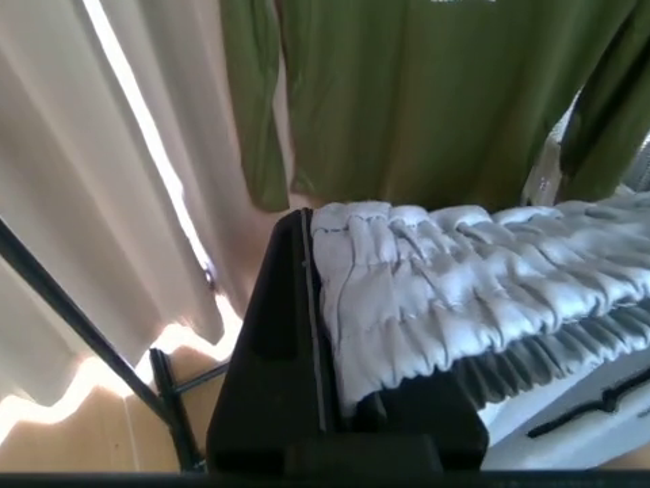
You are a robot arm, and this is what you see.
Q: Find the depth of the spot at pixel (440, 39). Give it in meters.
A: It's roughly 0.477 m from the lens.
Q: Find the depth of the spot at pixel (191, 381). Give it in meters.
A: It's roughly 0.997 m from the lens.
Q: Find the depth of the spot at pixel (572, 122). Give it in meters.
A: It's roughly 0.518 m from the lens.
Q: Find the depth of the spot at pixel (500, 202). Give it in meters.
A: It's roughly 0.597 m from the lens.
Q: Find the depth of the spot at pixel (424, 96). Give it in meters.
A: It's roughly 0.526 m from the lens.
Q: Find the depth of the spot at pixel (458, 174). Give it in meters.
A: It's roughly 0.604 m from the lens.
